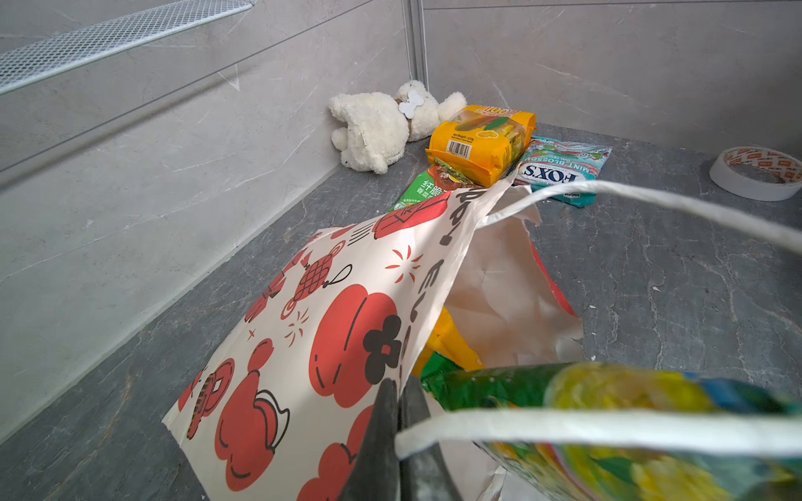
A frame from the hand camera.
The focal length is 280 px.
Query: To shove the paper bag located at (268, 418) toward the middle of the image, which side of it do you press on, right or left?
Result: Left.
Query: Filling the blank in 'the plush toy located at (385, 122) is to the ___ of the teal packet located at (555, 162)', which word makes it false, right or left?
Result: Right.
